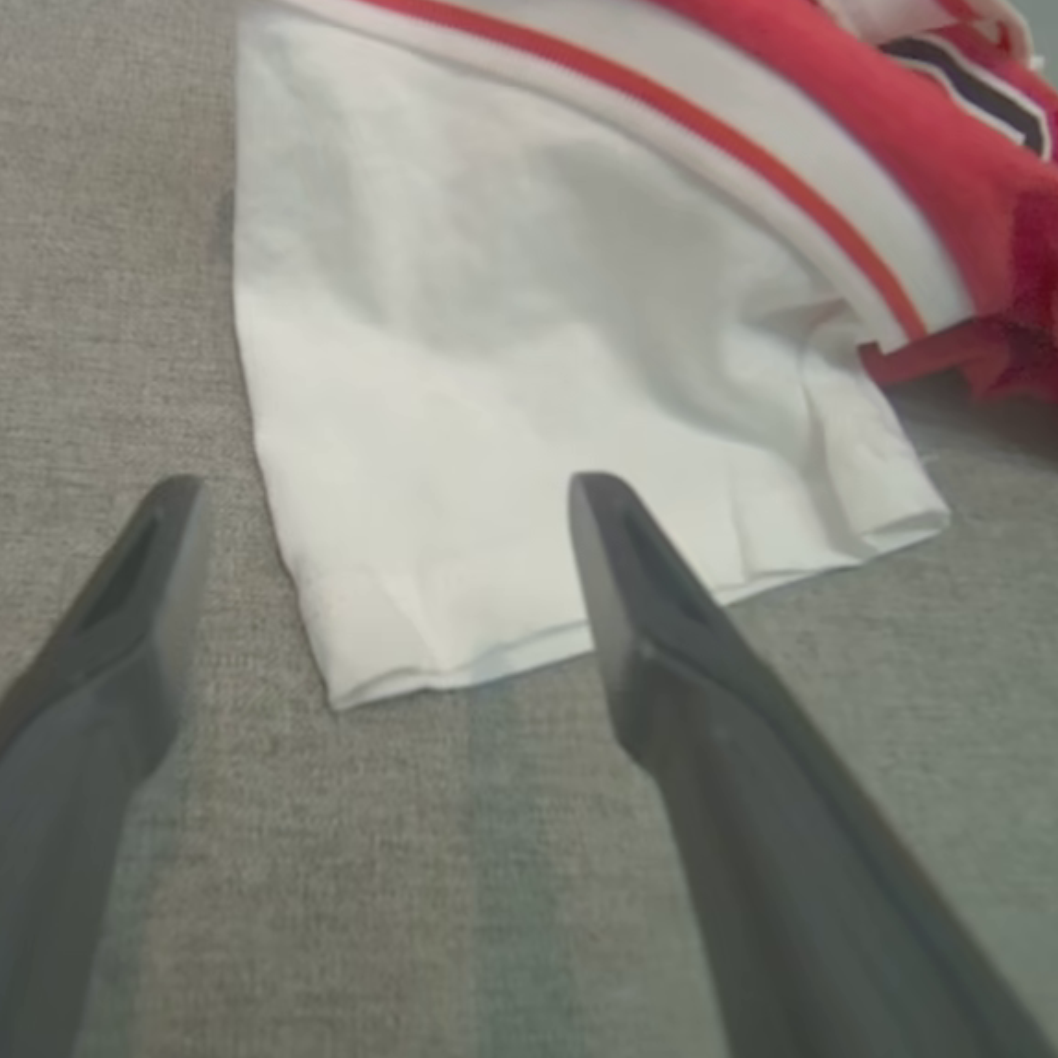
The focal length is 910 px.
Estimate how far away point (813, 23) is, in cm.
13.7
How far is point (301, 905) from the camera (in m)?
0.116
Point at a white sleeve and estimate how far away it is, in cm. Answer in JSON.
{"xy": [529, 319], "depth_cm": 16.0}
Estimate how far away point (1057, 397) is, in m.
0.194
